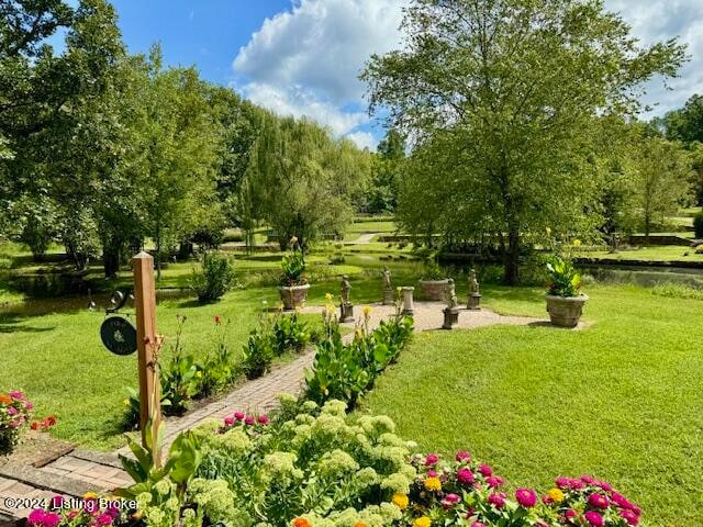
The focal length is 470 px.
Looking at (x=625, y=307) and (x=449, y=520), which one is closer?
(x=449, y=520)

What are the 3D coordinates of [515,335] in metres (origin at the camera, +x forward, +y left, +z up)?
(8.01, -2.83, -1.24)

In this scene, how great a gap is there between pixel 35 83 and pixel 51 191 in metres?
2.81

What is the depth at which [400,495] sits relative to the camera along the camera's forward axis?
2418 millimetres

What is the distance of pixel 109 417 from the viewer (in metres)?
5.09

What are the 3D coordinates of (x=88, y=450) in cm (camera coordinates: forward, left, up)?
(429, 243, -173)

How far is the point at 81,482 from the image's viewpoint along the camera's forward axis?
338cm

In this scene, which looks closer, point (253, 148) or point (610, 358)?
point (610, 358)

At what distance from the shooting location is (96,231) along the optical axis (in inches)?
511

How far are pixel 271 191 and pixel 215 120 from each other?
5646 millimetres

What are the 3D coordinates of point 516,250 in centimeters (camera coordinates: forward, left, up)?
(1606, -571, 44)

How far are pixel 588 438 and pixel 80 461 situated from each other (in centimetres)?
473

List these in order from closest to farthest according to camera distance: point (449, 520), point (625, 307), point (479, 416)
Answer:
1. point (449, 520)
2. point (479, 416)
3. point (625, 307)

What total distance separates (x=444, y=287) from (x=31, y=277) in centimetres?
1867

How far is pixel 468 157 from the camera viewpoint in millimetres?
14672

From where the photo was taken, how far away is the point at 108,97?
40.4 ft

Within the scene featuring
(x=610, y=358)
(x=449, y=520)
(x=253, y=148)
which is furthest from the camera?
(x=253, y=148)

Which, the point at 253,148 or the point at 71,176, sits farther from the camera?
the point at 253,148

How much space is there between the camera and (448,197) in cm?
1535

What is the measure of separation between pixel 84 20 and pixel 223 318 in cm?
833

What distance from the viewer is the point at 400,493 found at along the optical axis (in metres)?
2.47

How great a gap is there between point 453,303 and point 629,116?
33.6 feet

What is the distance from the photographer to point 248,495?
2588 mm
